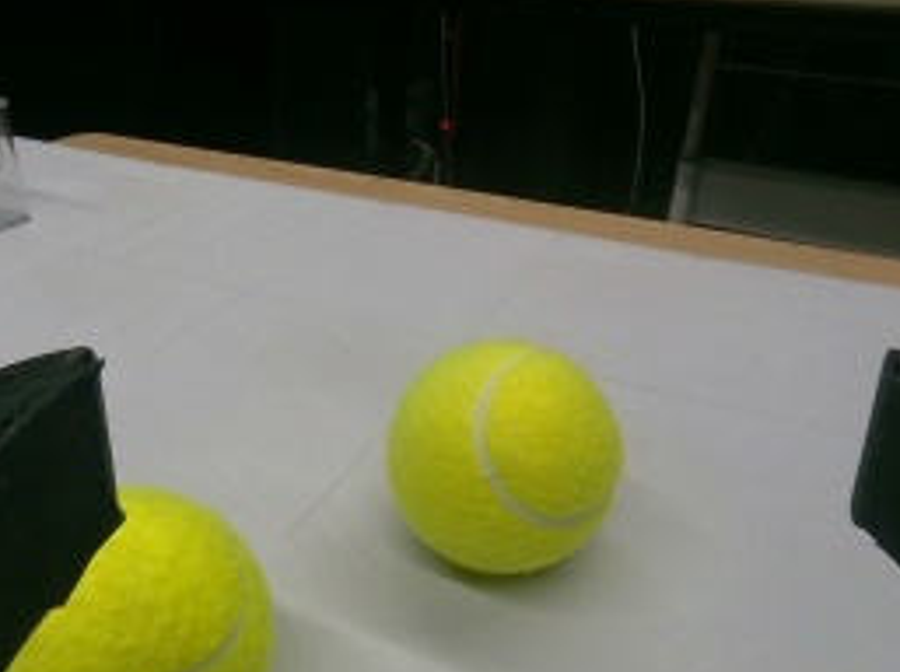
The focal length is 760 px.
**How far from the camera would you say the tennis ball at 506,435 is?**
Approx. 189 mm.

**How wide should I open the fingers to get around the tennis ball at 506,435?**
Approx. 62 mm.

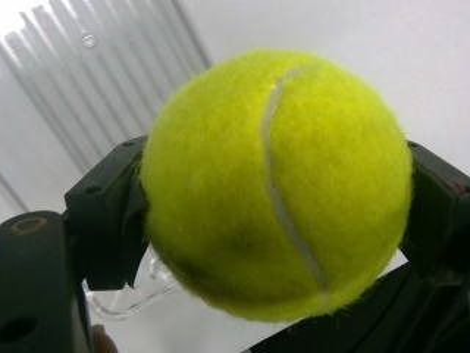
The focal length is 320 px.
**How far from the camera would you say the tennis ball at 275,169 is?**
Approx. 64 mm.

